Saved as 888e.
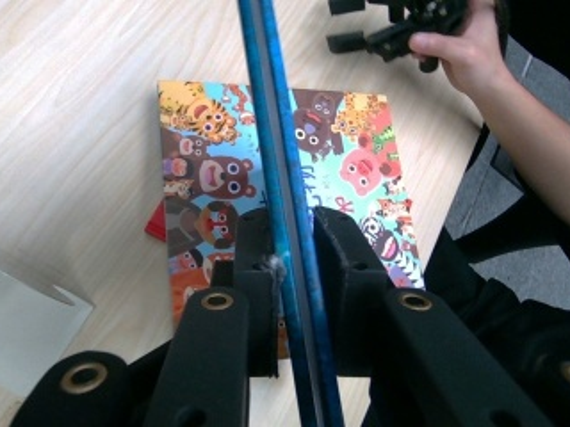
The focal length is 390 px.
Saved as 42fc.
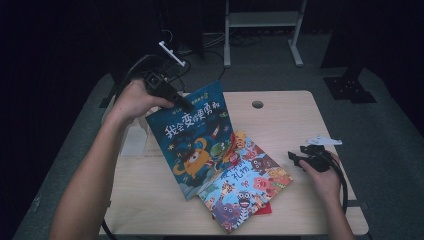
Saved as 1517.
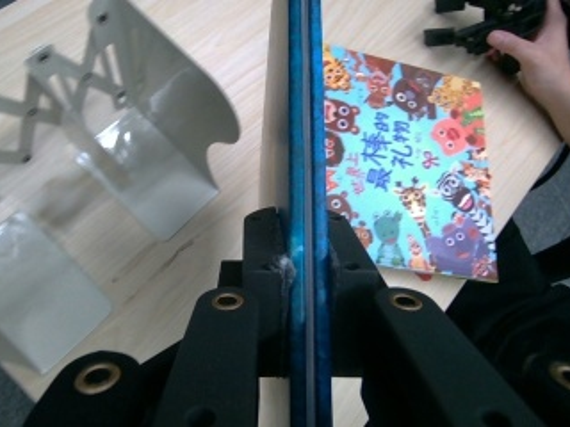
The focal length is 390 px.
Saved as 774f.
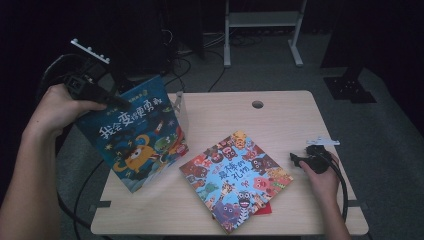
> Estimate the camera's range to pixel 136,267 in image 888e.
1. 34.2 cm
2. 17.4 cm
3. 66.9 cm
1.
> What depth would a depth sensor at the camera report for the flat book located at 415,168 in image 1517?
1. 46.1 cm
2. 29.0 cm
1.
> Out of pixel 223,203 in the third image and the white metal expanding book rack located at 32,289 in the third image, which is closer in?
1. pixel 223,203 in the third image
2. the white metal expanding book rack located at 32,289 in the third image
2.
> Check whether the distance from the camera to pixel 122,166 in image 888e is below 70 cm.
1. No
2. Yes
2.
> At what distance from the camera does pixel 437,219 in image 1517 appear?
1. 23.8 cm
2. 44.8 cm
2.
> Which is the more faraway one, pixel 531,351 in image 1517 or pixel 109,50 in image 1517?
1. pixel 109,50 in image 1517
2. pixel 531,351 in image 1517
2.
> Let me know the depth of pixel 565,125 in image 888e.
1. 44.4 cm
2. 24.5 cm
1.
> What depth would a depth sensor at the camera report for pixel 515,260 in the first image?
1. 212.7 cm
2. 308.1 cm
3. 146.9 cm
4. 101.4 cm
3.
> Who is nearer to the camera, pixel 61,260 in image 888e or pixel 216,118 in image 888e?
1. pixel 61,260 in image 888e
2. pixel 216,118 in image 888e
1.
